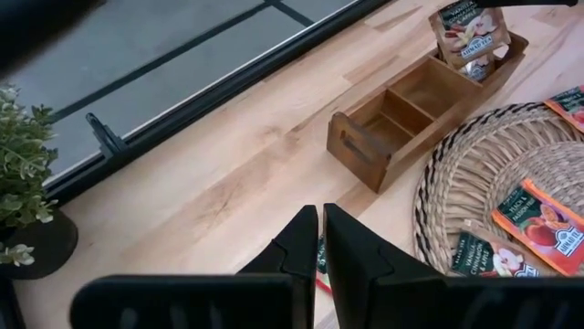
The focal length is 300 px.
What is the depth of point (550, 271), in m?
0.258
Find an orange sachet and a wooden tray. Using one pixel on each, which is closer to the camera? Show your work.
Orange sachet: pixel (530, 215), depth ≈ 28.1 cm
Wooden tray: pixel (390, 128), depth ≈ 34.1 cm
Compare the depths: 28.1 < 34.1
Answer: orange sachet
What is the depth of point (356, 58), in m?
0.425
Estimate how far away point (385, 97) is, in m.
0.332
